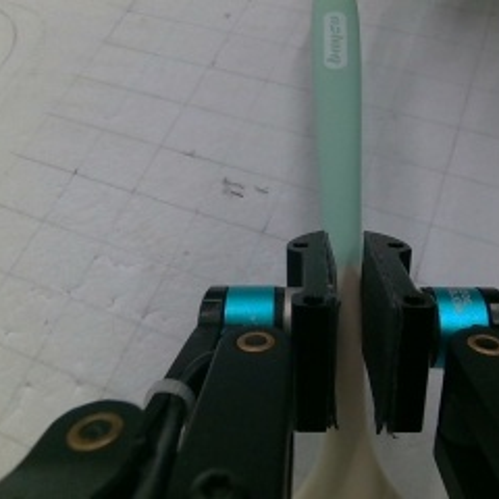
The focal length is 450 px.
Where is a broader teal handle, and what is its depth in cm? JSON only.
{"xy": [329, 102], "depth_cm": 11.2}
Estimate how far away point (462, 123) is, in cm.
15.2
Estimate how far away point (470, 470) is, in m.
0.065
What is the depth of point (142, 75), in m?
0.170
